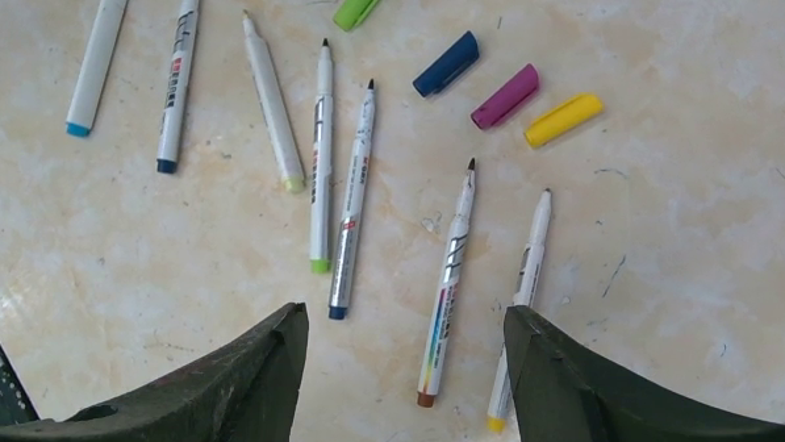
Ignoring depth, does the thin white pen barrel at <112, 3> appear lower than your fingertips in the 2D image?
Nope.
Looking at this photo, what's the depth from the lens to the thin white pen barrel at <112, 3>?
31.1 centimetres.
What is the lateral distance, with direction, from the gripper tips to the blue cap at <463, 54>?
Right by 2.8 centimetres.
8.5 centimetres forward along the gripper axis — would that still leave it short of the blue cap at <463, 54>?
Yep.
